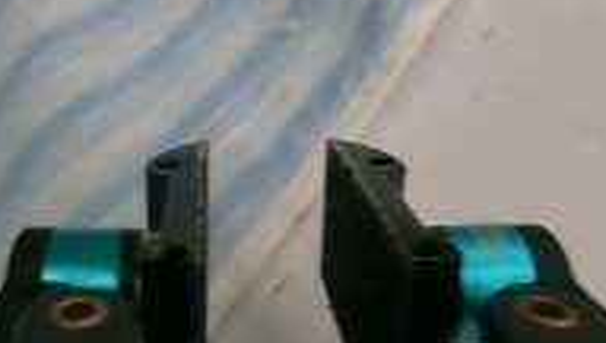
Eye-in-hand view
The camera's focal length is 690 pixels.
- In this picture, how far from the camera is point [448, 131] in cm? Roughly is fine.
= 16
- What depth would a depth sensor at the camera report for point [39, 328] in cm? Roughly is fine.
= 6
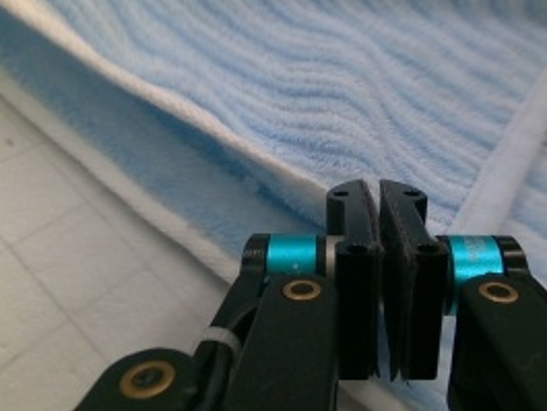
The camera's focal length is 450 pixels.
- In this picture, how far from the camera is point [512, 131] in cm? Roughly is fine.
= 17
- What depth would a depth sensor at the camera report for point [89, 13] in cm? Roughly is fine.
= 15
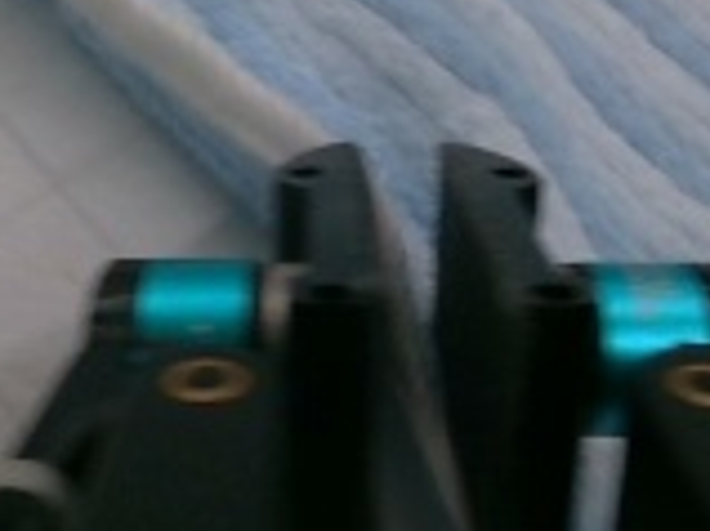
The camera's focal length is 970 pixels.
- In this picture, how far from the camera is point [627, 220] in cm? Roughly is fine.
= 11
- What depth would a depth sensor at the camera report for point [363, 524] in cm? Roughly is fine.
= 8
